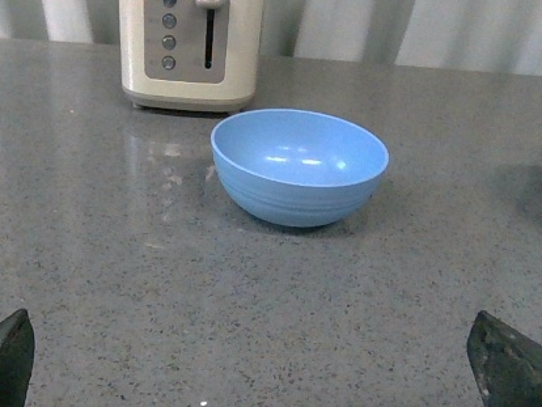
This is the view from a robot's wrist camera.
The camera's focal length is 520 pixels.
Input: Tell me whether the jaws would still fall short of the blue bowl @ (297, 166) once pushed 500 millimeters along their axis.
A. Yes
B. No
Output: B
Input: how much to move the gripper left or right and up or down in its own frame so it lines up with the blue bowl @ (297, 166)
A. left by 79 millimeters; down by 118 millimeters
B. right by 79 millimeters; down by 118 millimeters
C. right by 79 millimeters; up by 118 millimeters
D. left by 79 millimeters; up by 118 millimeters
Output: B
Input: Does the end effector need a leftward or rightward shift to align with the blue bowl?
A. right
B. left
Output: A
